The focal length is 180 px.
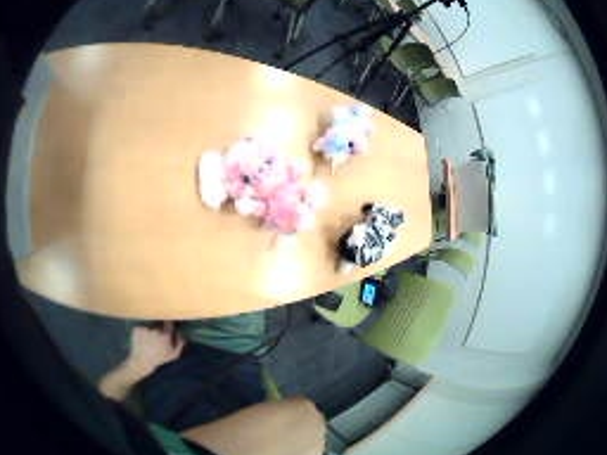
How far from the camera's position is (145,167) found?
6.98 inches

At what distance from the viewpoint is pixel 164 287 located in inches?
8.23

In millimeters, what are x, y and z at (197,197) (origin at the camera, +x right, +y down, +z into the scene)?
(-151, -40, 227)

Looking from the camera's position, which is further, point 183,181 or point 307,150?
point 307,150

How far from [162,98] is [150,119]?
0.04m

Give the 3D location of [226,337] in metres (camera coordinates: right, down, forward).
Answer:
(-0.202, 0.314, 0.429)

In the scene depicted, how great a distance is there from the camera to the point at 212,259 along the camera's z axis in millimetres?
248

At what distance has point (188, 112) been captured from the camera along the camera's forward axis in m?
0.20

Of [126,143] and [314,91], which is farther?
[314,91]

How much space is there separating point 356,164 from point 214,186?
12.69 inches

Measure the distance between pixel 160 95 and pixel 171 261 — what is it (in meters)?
0.25

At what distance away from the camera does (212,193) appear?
21.6 cm

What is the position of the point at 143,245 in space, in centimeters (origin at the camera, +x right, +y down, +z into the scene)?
(-21.5, 3.2, 18.6)

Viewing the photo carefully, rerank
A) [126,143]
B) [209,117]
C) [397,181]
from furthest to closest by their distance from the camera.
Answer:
[397,181]
[209,117]
[126,143]

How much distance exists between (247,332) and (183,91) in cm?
60.3

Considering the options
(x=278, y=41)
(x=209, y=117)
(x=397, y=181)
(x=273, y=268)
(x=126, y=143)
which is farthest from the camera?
(x=278, y=41)

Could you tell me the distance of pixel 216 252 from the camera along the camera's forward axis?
25.1 centimetres

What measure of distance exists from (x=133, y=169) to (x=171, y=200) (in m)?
0.07

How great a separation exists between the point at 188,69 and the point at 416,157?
0.72 m

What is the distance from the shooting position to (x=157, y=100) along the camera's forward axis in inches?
6.58

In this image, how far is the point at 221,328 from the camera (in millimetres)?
433

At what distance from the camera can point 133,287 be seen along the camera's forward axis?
0.594 feet

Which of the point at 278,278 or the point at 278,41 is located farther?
the point at 278,41
